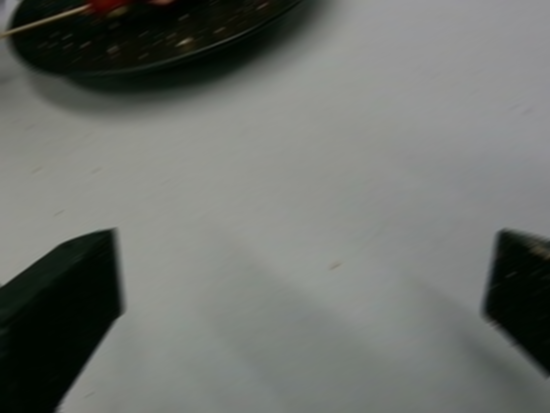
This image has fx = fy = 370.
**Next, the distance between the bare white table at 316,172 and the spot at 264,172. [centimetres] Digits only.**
2.2

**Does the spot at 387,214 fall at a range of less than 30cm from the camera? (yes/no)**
yes

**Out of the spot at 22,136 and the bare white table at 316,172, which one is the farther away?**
spot at 22,136

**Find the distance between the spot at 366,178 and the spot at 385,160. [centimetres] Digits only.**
1.2

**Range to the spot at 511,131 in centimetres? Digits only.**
14.8

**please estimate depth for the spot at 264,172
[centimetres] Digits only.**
15.6

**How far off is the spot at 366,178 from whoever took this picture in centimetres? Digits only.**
14.6

